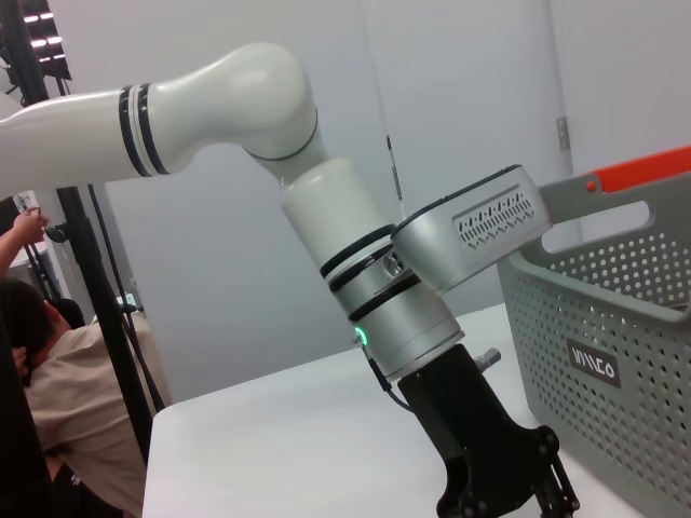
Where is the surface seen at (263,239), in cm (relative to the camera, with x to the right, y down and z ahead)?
(-12.7, -3.4, 95.1)

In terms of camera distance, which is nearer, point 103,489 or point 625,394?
point 625,394

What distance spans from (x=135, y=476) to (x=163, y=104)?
117.3 centimetres

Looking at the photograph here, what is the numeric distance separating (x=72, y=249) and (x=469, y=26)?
75.0cm

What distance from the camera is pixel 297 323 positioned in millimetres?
982

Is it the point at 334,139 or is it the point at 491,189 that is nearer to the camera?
the point at 491,189

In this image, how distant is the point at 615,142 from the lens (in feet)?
2.72

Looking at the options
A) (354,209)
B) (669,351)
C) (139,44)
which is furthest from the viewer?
(139,44)

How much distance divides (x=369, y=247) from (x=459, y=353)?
87mm

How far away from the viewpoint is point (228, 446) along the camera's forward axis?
67.7cm

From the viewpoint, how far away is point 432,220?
1.196ft

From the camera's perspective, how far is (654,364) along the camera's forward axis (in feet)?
1.23

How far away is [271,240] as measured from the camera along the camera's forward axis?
95.2 cm

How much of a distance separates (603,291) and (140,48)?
2.302 feet

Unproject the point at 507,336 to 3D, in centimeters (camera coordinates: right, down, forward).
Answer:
(18.9, 8.9, 79.2)

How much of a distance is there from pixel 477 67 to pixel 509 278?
1.576 ft

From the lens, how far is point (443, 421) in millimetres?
395

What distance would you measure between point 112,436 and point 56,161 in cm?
107.0

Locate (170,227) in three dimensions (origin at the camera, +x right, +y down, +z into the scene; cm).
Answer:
(-25.9, -5.0, 93.6)

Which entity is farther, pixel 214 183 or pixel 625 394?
pixel 214 183

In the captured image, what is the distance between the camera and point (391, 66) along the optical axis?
911 millimetres

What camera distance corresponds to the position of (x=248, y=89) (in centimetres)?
40.6

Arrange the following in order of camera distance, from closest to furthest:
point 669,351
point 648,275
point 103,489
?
point 669,351 < point 648,275 < point 103,489
